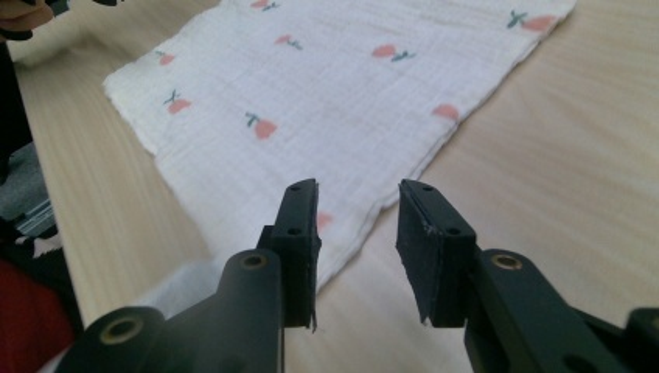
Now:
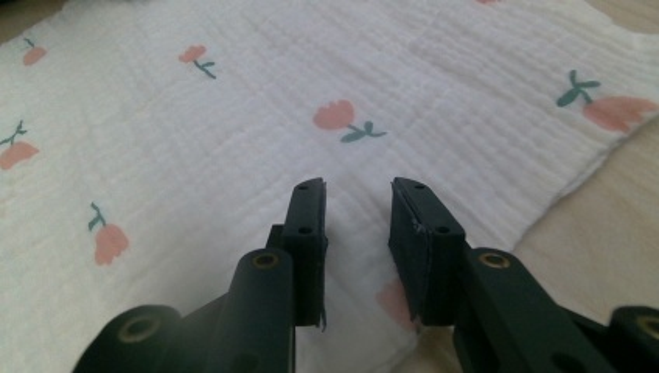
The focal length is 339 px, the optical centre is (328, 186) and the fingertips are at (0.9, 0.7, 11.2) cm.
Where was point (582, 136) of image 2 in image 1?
[521, 38]
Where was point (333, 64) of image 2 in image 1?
[375, 30]
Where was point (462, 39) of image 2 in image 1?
[449, 7]
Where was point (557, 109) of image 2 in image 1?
[506, 29]
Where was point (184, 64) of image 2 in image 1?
[279, 44]
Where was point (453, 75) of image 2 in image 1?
[447, 25]
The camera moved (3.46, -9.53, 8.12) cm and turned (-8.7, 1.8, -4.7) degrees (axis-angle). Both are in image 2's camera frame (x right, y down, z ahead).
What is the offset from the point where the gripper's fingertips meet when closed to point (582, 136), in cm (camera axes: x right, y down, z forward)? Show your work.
Same point in image 1: (521, 38)
Lens distortion: small
With the camera's turn undone = (521, 38) rotated by (8.7, -1.8, 4.7) degrees = (536, -7)
Parallax in y = -7 − 136 = -143 px
Pixels from centre = -7 − 186 = -193 px
Depth = (focal length × move down − pixels from centre × move ahead) / parallax = (339 × (-9.53) − (-193) × 8.12) / (-143) = (-3230.67 − (-1567.16)) / (-143) = -1663.51 / (-143) = 11.6 cm
Right of the camera = (x − centre x) × depth / focal length = (582 − 328) × 11.6 / 339 = 8.7 cm
Down from the camera = (y − centre y) × depth / focal length = (136 − 186) × 11.6 / 339 = -1.7 cm
From the fingertips = (right, down, depth) − fingertips = (8.7, -1.7, 11.6) − (0.9, 0.7, 11.2) = (7.8, -2.4, 0.4) cm
If I closed now, would that point be between the fingertips? no
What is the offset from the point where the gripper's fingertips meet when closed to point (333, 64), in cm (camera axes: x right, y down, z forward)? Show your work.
Same point in image 1: (375, 30)
Lens distortion: small
With the camera's turn undone = (375, 30) rotated by (8.7, -1.8, 4.7) degrees = (384, -32)
Parallax in y = -32 − 64 = -96 px
Pixels from centre = -32 − 186 = -218 px
Depth = (focal length × move down − pixels from centre × move ahead) / parallax = (339 × (-9.53) − (-218) × 8.12) / (-96) = (-3230.67 − (-1770.16)) / (-96) = -1460.51 / (-96) = 15.2 cm
Right of the camera = (x − centre x) × depth / focal length = (333 − 328) × 15.2 / 339 = 0.2 cm
Down from the camera = (y − centre y) × depth / focal length = (64 − 186) × 15.2 / 339 = -5.5 cm
From the fingertips = (right, down, depth) − fingertips = (0.2, -5.5, 15.2) − (0.9, 0.7, 11.2) = (-0.7, -6.2, 4.0) cm
If I closed now, would that point be between the fingertips? no
